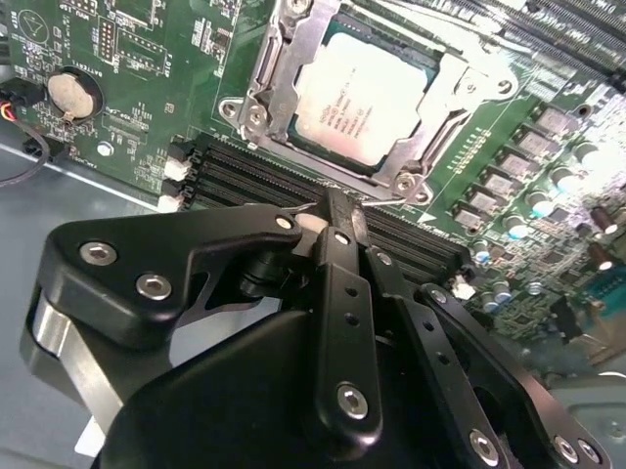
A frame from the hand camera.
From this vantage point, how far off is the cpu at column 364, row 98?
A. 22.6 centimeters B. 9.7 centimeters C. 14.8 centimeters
C
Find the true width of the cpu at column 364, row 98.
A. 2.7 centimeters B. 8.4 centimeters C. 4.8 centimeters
C
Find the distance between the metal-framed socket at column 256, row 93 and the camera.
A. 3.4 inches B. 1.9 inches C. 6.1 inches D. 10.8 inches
C
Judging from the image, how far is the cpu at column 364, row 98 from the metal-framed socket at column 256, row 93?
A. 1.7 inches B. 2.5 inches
A
